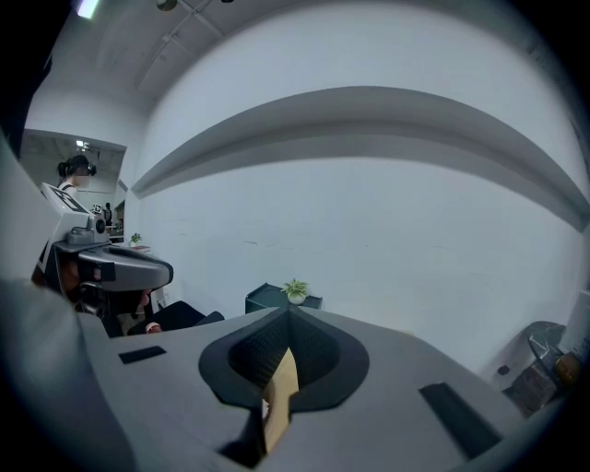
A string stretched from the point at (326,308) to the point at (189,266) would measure 88.1 cm.
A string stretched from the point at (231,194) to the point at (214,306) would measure 65.4 cm.
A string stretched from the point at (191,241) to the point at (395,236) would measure 105.2 cm.
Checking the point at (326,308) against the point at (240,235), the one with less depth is the point at (326,308).
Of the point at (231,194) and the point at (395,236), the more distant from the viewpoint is the point at (231,194).
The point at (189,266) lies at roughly 79.5 cm from the camera.
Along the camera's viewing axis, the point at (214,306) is 71.8 cm out.
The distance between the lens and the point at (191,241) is 77.1 cm.
